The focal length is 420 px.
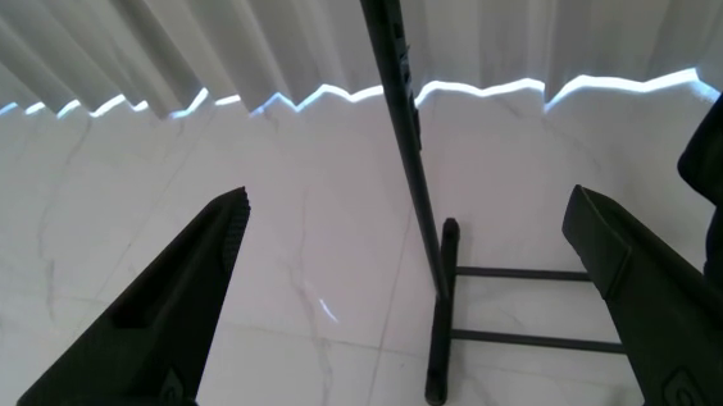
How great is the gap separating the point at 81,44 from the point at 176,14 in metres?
0.427

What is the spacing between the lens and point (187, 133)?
1429mm

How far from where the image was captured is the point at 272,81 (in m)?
1.411

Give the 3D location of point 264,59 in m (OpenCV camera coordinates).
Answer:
(-0.308, -0.458, 1.354)

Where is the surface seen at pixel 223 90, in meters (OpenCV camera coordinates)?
(-0.475, -0.389, 1.465)

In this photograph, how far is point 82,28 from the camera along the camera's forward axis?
1356mm

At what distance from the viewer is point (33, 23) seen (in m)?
1.407

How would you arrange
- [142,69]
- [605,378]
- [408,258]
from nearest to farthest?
[605,378], [408,258], [142,69]

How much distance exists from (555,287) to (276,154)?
0.844 meters

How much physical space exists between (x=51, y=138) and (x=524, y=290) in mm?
1734

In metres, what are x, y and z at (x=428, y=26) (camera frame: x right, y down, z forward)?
(0.188, -0.492, 1.169)

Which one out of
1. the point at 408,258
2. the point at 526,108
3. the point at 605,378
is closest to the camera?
the point at 605,378

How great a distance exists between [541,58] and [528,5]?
0.492 ft

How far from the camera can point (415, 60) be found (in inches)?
47.73

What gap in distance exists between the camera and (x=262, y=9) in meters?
1.193

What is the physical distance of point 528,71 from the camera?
1.198m

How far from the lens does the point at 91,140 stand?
154.0 cm

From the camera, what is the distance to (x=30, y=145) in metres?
1.611

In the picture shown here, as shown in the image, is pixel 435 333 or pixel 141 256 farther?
pixel 141 256

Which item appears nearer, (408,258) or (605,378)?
(605,378)

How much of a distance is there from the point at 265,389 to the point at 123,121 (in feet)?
3.924

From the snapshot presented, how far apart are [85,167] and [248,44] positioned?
2.354 ft

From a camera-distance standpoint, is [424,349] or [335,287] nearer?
[424,349]
